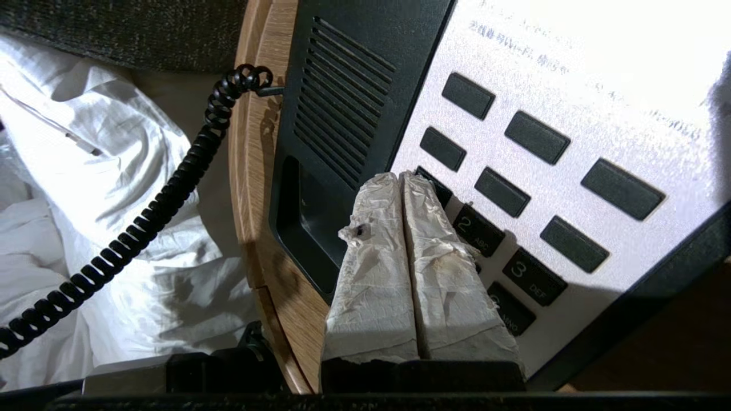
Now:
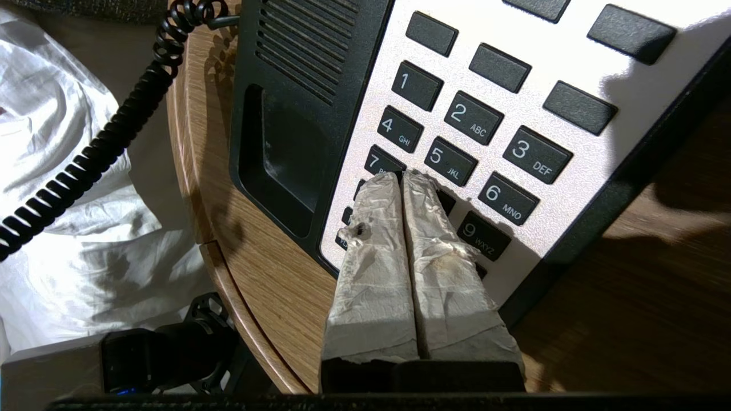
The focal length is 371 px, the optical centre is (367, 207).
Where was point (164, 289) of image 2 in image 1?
[222, 310]
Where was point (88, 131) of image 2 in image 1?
[165, 169]
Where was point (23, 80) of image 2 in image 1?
[116, 127]
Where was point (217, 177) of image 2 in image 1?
[270, 229]
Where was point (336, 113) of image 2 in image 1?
hidden
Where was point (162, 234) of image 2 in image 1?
[222, 261]
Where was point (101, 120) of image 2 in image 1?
[176, 159]
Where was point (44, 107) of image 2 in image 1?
[131, 148]
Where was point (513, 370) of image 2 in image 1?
on the gripper
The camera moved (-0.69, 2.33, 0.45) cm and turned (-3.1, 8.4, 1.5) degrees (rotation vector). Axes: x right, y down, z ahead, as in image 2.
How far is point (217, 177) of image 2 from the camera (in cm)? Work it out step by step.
Same point in image 1: (270, 229)
Lens distortion: small
Corrected for the turn = (270, 229) rotated by (3.1, -8.4, -1.5) degrees = (210, 213)
Disparity in y = 213 - 177 = 36 px
Pixels from centre = 213 - 207 = 6 px
Depth = (focal length × move down - pixels from centre × move ahead) / disparity = (371 × 2.33 - 6 × 0.45) / 36 = (864.43 - 2.7) / 36 = 861.73 / 36 = 23.9 cm
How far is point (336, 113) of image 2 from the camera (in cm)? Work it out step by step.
Same point in image 1: hidden, so can't triangulate
Depth ≈ 13.2 cm
